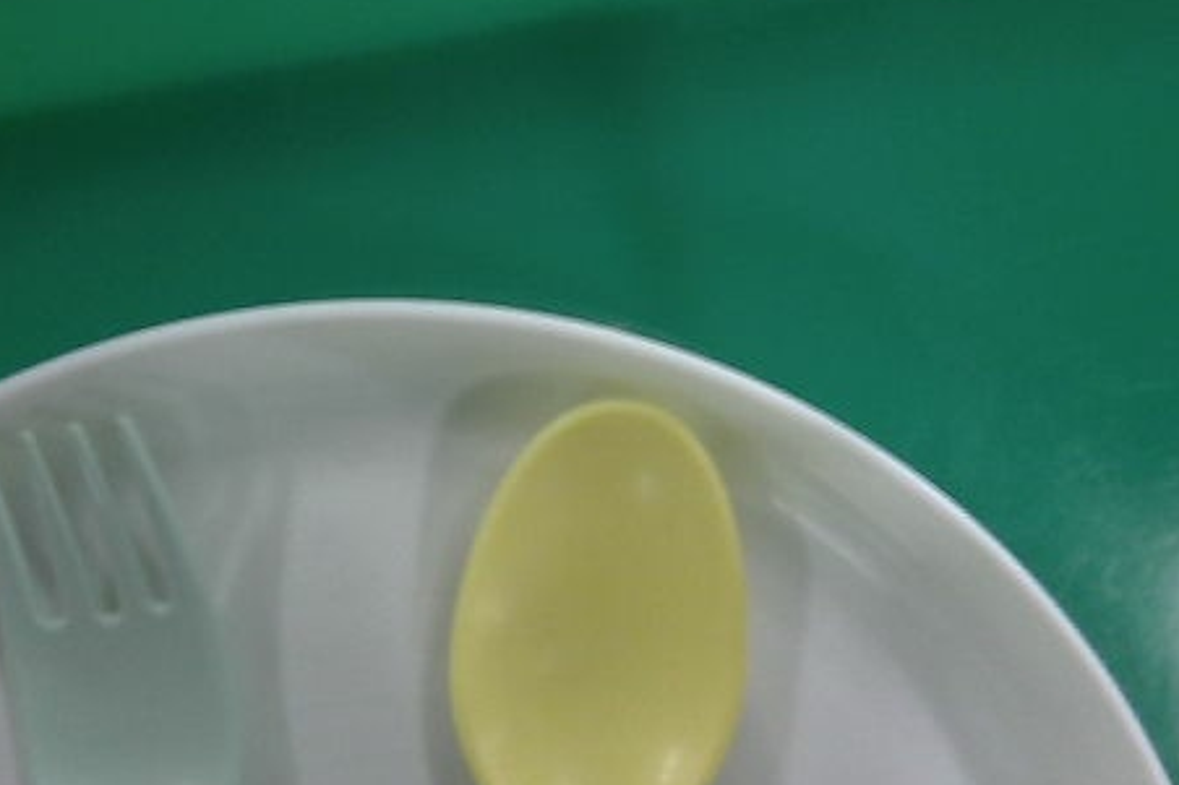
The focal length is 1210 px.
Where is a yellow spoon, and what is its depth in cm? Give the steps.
Position in the image: (601, 627)
Edges: (452, 702), (742, 702)
Size in pixels = 742 - 452 = 290 px
Real size ≈ 3.3 cm
Distance = focal length * real size / size in pixels = 1210 * 3.3 / 290 = 13.8 cm
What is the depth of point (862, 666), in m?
0.14
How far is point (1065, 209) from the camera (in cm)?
14.6
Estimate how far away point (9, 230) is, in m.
0.14
